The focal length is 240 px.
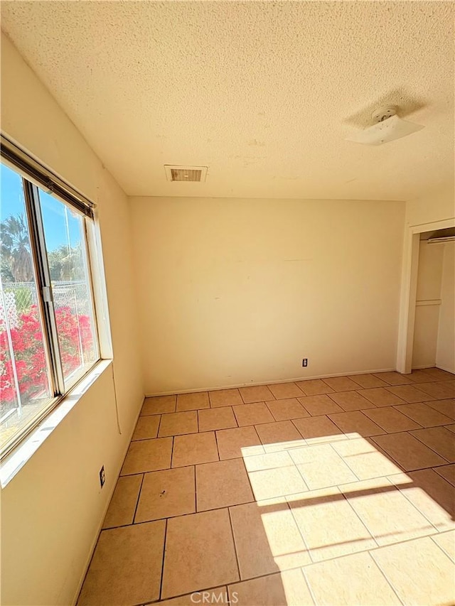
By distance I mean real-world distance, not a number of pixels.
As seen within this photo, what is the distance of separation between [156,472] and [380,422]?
7.07 ft

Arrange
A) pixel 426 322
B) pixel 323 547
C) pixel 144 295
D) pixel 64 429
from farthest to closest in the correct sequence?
pixel 426 322 > pixel 144 295 > pixel 323 547 > pixel 64 429

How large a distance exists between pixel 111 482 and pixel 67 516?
0.64m

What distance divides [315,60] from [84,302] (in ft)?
5.80

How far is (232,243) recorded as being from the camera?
2.88m

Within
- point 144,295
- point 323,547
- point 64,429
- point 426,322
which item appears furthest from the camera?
point 426,322

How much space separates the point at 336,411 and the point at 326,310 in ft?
4.14

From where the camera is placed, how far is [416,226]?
305 centimetres

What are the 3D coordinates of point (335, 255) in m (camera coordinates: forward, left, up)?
(3.12, -1.42, 0.63)

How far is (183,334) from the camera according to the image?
295 cm

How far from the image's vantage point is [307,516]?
1.49 meters

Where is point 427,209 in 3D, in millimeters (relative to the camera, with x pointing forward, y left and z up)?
(2902, -2456, 1152)

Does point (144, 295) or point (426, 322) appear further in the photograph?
point (426, 322)

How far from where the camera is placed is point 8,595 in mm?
732

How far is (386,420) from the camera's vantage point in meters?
2.40

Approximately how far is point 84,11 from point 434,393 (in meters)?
4.18

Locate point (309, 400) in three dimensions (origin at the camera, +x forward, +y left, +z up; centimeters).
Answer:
(280, -97, -115)

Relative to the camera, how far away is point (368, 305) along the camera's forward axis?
331 centimetres

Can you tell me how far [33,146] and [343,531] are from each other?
253 cm

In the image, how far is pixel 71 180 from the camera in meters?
1.32

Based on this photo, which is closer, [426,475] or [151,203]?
[426,475]

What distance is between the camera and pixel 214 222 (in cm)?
281
